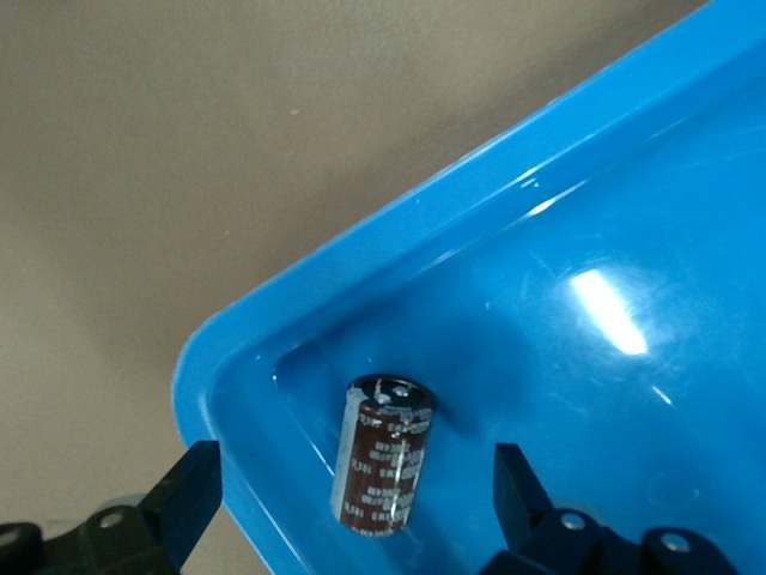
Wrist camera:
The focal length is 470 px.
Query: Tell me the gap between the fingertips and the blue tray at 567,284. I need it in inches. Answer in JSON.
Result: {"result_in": 3.8}
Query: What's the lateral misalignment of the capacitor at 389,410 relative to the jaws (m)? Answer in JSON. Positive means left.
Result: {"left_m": -0.011}
